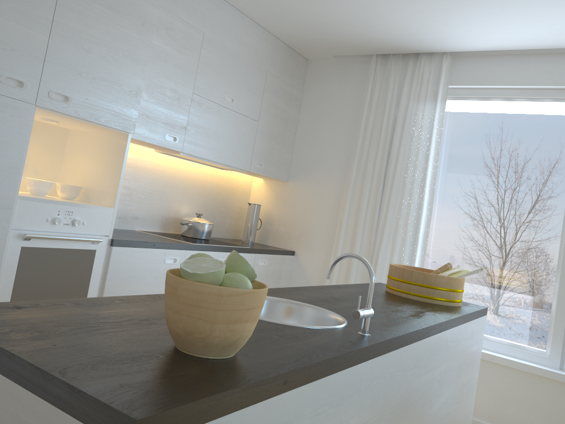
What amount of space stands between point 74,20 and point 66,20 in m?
0.04

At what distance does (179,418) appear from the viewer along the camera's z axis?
0.73 metres

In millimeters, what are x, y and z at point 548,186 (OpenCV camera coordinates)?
(1881, -183, 3592)

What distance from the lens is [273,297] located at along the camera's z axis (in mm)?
1777

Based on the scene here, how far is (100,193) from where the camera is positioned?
2899 millimetres

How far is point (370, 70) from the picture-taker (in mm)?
4217

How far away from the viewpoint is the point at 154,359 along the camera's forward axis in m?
0.91

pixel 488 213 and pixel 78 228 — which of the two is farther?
pixel 488 213

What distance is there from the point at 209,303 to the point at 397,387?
0.86m

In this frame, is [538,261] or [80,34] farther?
[538,261]

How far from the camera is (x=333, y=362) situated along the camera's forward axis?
1141mm

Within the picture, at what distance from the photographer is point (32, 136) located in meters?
2.93

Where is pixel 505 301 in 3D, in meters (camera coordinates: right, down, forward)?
(1.59, 0.64, 3.67)

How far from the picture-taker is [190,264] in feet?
3.18

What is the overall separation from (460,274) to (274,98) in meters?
2.30

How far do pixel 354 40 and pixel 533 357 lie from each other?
2.64 meters

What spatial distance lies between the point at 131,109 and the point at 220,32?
115cm

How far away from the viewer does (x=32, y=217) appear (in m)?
2.43

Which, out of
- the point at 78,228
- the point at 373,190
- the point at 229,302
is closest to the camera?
the point at 229,302

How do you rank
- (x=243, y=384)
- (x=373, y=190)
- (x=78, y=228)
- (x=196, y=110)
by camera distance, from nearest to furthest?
(x=243, y=384)
(x=78, y=228)
(x=196, y=110)
(x=373, y=190)

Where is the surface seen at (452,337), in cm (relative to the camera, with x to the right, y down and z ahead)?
(68, 50, 208)

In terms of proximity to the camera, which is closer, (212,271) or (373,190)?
(212,271)

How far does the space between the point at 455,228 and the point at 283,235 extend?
1492 mm
